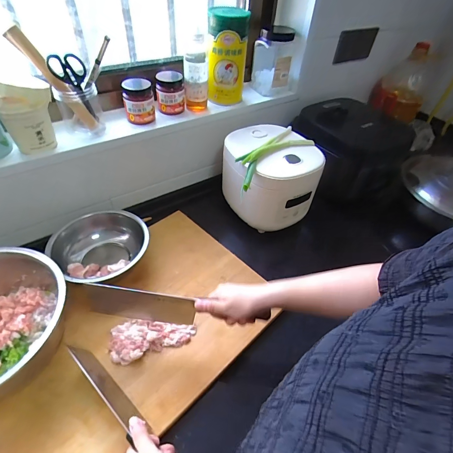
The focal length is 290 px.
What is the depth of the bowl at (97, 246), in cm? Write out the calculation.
Endpoints: (46, 246), (148, 246)
Actual size ≈ 22.7 cm
Apparent size = 148 - 46 = 102 px
Distance from the camera = focal length * actual size / apparent size = 290 * 22.7 / 102 = 64.5 cm
